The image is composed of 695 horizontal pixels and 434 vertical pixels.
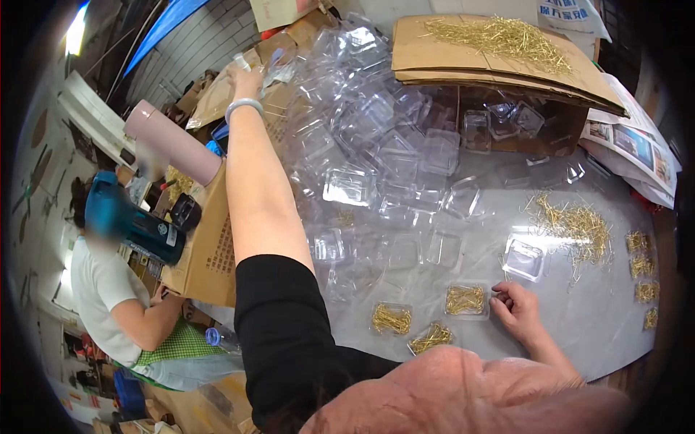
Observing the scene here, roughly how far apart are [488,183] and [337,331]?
1.473ft

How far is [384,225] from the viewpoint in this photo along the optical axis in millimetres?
457

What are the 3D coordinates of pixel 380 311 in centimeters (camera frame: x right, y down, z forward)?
(5.6, 16.6, 39.0)

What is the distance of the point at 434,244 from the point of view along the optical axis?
42.1 centimetres

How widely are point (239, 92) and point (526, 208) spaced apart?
0.591 meters

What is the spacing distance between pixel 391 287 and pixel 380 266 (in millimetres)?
50

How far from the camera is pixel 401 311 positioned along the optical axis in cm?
37.9

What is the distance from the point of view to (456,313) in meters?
0.342

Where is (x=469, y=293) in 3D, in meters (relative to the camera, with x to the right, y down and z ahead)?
(0.217, 0.129, 0.348)

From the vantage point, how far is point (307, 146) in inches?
17.67

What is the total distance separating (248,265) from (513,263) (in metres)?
0.431

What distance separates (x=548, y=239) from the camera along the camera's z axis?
0.320 meters

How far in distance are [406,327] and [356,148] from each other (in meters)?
0.369

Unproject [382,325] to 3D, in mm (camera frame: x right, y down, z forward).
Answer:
(60, 192, 383)

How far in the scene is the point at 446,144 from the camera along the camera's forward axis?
0.439m

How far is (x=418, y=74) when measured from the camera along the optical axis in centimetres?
29.6

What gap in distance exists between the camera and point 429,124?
0.454 meters
